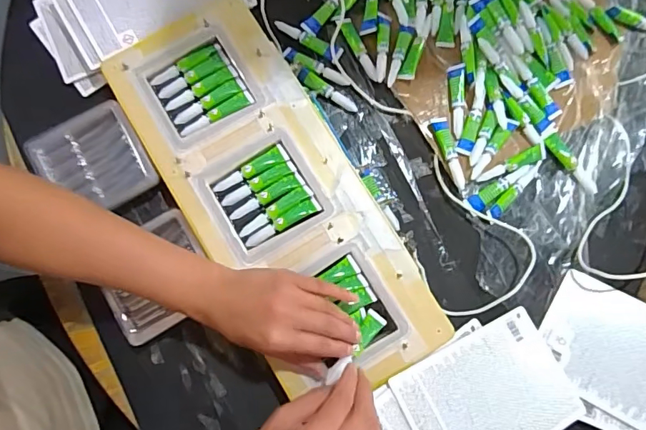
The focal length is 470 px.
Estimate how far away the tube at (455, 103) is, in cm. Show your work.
Edges: (455, 64), (457, 143)
True size ≈ 8.6 cm
Size in pixels = √((457 - 455)² + (143 - 64)²) = 79 px
Depth = focal length · true size / size in pixels = 470 · 8.6 / 79 = 51.2 cm
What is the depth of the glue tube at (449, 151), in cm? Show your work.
Edges: (435, 119), (463, 190)
True size ≈ 8.2 cm
Size in pixels = √((463 - 435)² + (190 - 119)²) = 76 px
Depth = focal length · true size / size in pixels = 470 · 8.2 / 76 = 50.7 cm
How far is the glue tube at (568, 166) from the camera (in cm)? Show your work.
Edges: (547, 136), (595, 193)
True size ≈ 8.1 cm
Size in pixels = √((595 - 547)² + (193 - 136)²) = 75 px
Depth = focal length · true size / size in pixels = 470 · 8.1 / 75 = 50.8 cm
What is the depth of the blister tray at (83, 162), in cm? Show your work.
Edges: (34, 173), (127, 121)
True size ≈ 11.0 cm
Size in pixels = √((127 - 34)² + (173 - 121)²) = 107 px
Depth = focal length · true size / size in pixels = 470 · 11.0 / 107 = 48.3 cm
